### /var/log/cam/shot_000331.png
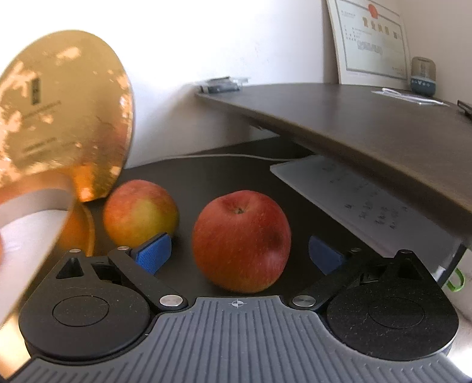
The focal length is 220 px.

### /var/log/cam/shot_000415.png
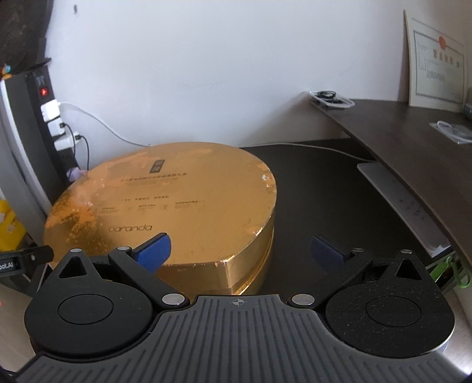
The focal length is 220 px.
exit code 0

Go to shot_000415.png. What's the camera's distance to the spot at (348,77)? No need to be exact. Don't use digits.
four hundred sixty-three millimetres
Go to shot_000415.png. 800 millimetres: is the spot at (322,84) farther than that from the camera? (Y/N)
N
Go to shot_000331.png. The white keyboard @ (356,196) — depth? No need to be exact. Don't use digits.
two hundred eighty-five millimetres
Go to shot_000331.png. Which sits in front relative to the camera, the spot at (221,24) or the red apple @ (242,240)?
the red apple @ (242,240)
